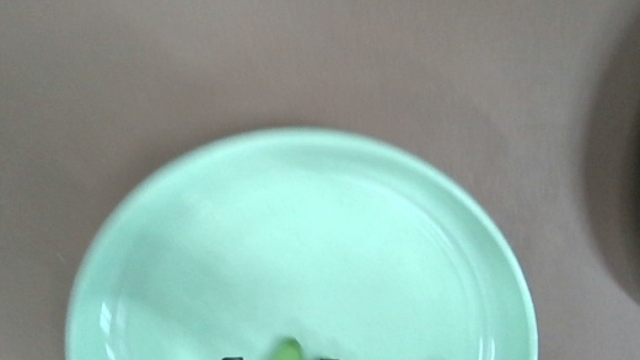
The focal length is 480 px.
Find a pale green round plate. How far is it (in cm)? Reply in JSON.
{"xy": [326, 238], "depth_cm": 21.0}
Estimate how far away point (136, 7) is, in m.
0.198
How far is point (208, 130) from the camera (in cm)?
20.7
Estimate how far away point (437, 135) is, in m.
0.207
